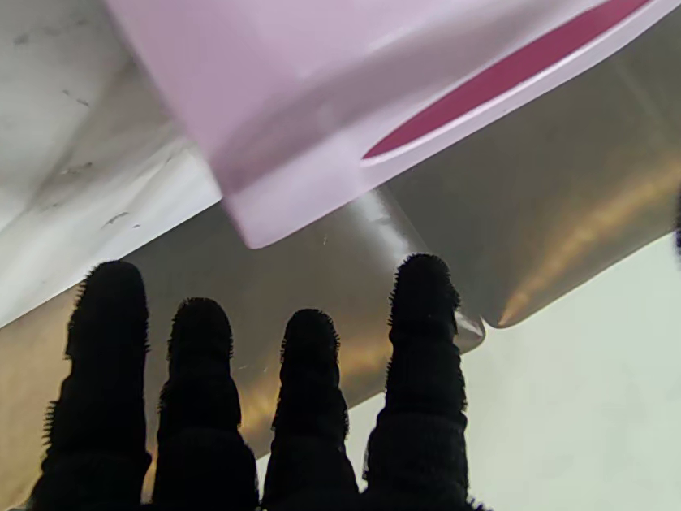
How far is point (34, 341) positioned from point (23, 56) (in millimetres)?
271

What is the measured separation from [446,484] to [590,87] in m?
0.34

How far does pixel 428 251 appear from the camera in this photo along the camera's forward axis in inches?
12.76

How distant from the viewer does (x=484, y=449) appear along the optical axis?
11.88 inches

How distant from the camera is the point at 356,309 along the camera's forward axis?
316 mm

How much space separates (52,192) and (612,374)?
34.9 cm

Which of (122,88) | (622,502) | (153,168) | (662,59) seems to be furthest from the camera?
(662,59)

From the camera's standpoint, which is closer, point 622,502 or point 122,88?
point 122,88

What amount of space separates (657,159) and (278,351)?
30.1cm

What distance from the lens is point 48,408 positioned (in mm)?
300

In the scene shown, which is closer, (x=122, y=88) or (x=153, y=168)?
(x=122, y=88)

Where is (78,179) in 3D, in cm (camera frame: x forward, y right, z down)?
(18.7, -11.9, -3.4)

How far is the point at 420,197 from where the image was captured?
0.33 m

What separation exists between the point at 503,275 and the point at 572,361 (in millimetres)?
70

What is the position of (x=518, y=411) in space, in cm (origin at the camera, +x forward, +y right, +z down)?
(30.7, 11.5, 10.2)

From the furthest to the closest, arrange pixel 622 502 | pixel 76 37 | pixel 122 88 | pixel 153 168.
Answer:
pixel 622 502
pixel 153 168
pixel 122 88
pixel 76 37

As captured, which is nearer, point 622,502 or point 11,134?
point 11,134

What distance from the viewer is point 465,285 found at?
320 millimetres

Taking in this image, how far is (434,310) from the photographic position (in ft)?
0.40

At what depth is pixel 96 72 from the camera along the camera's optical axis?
135mm

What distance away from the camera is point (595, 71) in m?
0.35

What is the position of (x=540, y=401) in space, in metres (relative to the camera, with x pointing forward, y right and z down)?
(0.309, 0.130, 0.096)

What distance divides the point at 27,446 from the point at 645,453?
0.42 meters
